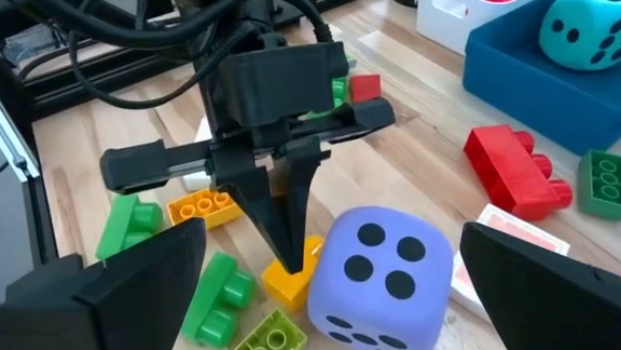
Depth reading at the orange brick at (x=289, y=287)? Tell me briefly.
Roughly 10.1 inches from the viewpoint.
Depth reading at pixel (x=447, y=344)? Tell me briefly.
Roughly 10.1 inches from the viewpoint.
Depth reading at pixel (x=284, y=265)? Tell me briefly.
Roughly 8.9 inches from the viewpoint.
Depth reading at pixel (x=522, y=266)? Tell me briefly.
Roughly 3.3 inches from the viewpoint.
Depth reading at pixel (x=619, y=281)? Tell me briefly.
Roughly 2.8 inches from the viewpoint.
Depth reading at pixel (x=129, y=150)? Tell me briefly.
Roughly 7.2 inches from the viewpoint.
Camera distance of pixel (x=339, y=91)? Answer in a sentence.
The camera is 16.4 inches from pixel (x=339, y=91).
